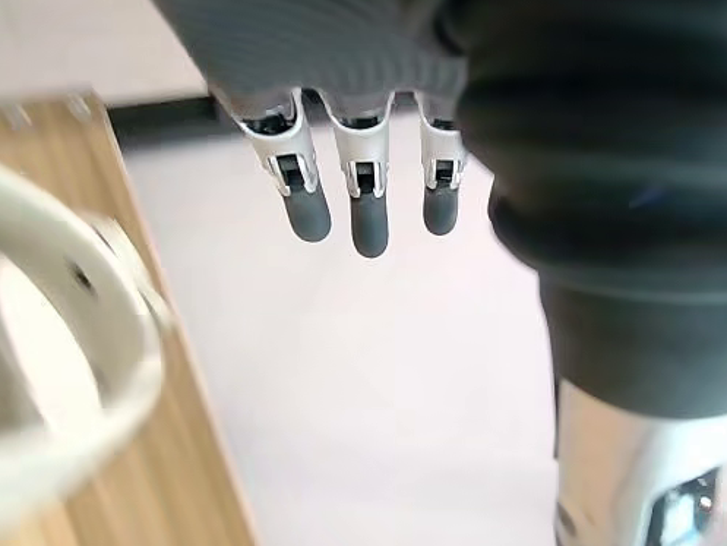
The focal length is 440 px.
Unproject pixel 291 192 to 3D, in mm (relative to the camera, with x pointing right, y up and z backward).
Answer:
(-25, 29, -163)

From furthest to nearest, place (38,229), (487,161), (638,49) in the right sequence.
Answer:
(38,229) → (487,161) → (638,49)

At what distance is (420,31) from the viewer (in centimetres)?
6.5

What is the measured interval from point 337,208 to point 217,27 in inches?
10.63

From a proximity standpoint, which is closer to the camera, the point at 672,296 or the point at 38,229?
the point at 672,296

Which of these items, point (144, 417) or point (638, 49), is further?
point (144, 417)

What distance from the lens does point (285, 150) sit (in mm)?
142

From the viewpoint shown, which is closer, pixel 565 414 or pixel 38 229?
pixel 565 414

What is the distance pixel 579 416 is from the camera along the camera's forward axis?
65 mm

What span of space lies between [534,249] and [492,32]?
2.7 centimetres

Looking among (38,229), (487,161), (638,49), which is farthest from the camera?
(38,229)

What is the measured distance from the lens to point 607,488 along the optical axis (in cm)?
6.5

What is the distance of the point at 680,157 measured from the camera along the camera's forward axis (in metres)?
0.042

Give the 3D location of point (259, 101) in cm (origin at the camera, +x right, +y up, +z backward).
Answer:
(-2.3, 3.8, -10.4)

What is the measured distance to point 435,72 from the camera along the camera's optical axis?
0.244ft

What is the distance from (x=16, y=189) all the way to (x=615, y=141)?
8.18 inches

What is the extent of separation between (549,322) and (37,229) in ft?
0.636

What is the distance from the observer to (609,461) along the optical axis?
0.063 meters

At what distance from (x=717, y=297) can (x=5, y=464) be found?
0.185 metres

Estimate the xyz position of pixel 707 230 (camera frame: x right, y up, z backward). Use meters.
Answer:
(0.037, 0.005, -0.045)

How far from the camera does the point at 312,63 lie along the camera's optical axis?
8.3cm

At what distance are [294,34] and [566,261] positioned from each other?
0.057 m

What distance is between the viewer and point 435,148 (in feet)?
0.479
